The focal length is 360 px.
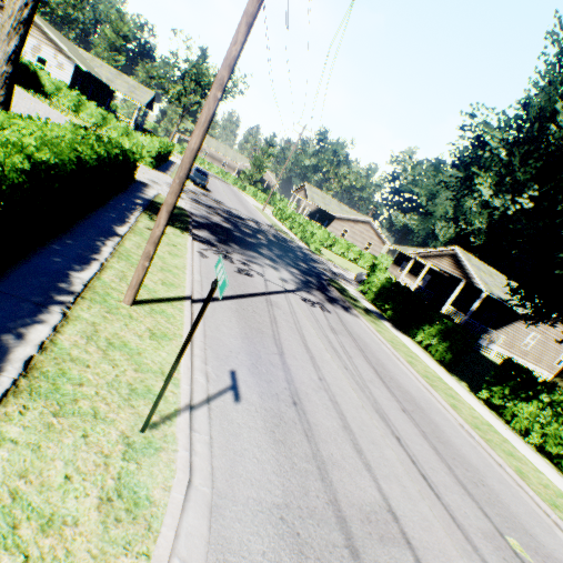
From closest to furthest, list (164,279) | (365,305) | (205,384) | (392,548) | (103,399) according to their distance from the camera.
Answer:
(103,399) < (392,548) < (205,384) < (164,279) < (365,305)

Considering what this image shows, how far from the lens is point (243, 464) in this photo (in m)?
4.63

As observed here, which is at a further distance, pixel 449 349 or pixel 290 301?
pixel 449 349

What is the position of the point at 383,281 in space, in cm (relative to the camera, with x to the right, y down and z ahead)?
(659, 8, 2338)

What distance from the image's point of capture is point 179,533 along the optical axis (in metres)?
3.29

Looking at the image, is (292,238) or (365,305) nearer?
(365,305)

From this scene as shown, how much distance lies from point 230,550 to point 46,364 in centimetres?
311

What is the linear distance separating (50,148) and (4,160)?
4.39 ft

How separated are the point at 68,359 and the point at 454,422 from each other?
1059 centimetres

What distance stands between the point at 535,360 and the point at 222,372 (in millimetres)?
35945

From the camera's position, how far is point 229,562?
3.28 metres

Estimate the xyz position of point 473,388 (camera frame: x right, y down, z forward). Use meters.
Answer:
(8.81, 4.95, 16.29)

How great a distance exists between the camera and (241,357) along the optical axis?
746 centimetres

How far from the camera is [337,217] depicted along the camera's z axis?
57140 mm

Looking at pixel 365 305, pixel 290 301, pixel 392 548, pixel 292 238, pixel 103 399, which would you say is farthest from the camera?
pixel 292 238

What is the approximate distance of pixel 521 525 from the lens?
6927 millimetres

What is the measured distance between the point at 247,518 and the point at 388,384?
7.66 meters

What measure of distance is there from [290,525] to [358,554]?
96 cm

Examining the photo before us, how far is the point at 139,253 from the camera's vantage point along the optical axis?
31.9ft

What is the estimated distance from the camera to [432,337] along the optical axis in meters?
18.0

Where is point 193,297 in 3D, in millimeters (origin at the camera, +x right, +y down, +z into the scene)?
(-2301, 429, 9185)

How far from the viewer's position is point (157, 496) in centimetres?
344

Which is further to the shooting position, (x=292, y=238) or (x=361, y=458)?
(x=292, y=238)
